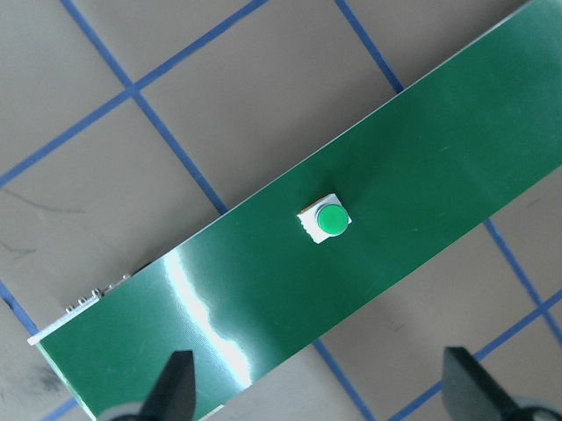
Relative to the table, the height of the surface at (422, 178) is 0 cm.
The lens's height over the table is 38 cm.
